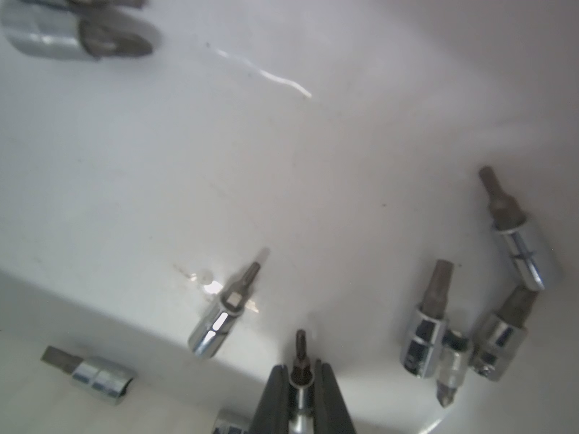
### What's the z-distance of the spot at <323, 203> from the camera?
7.9 cm

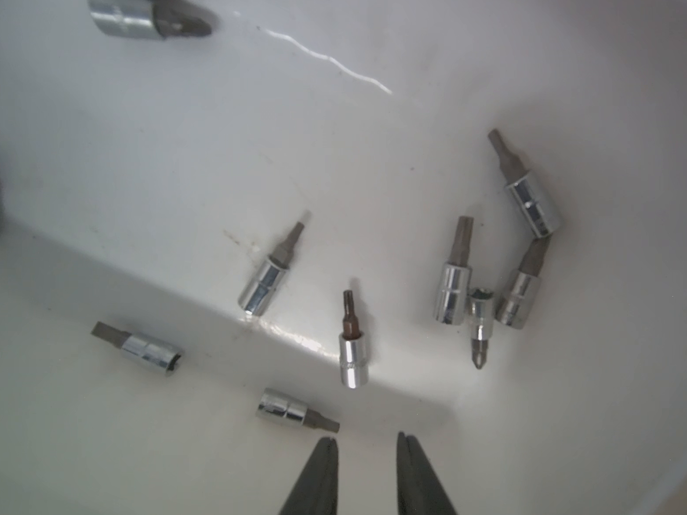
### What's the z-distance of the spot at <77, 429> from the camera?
11.3 cm

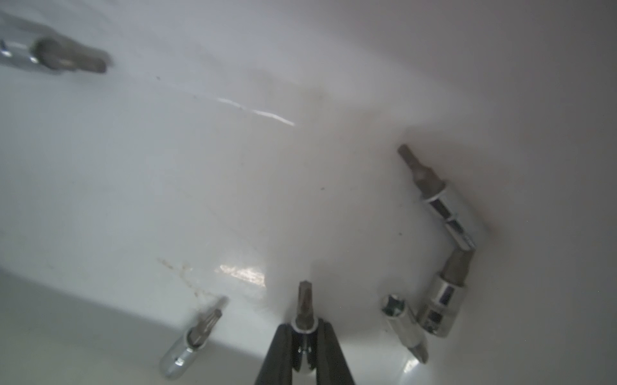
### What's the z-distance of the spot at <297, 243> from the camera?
8.7 cm

